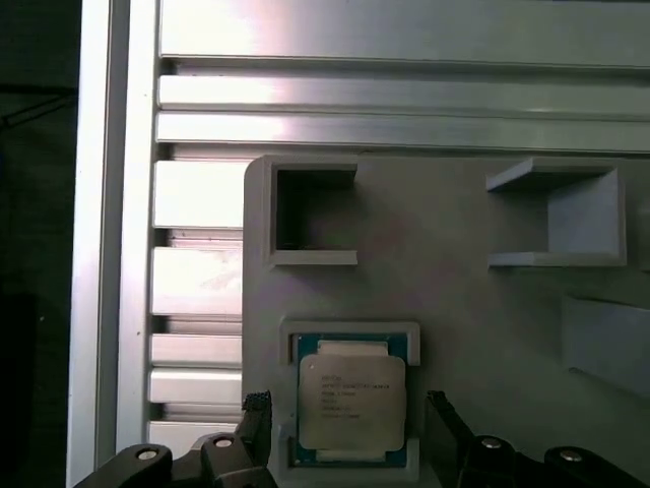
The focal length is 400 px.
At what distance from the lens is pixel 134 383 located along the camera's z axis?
184 millimetres

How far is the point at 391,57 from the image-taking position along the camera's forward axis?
0.19 meters

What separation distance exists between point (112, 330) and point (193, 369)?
42 millimetres

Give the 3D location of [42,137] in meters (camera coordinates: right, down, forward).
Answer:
(-0.736, -0.289, 1.045)

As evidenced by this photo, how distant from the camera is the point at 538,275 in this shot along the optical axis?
177 millimetres

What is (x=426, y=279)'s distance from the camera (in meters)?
0.18

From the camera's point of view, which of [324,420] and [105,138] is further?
[105,138]

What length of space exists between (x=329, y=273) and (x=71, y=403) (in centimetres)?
13.3

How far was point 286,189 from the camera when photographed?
16.6 centimetres

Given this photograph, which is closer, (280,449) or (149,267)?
(280,449)

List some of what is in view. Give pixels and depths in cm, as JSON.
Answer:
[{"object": "cpu", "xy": [349, 402], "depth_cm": 16.1}]

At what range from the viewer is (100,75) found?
0.612ft

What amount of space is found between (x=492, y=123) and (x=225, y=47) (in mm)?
129

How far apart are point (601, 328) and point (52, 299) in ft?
3.88

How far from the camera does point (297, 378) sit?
0.539 ft

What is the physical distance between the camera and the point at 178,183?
187 mm

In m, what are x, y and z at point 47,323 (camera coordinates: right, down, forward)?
(-0.704, 0.193, 1.017)

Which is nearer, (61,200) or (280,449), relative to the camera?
(280,449)
